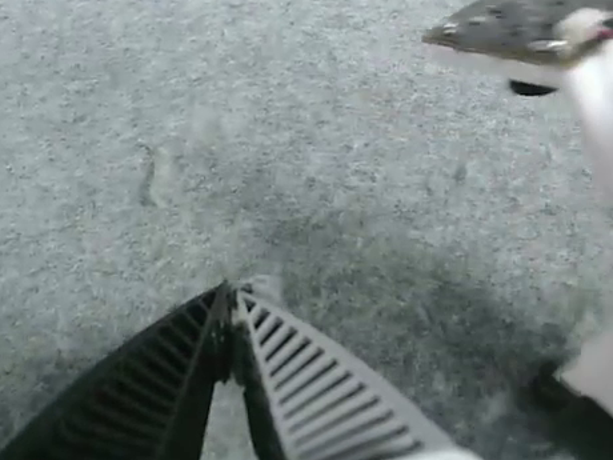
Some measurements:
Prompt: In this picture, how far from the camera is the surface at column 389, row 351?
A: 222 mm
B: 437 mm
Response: A

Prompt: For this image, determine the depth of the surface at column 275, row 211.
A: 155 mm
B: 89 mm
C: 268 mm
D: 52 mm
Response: C

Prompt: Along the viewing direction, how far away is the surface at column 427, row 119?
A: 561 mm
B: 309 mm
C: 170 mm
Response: B

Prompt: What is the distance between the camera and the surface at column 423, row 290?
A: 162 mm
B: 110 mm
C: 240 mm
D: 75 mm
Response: C

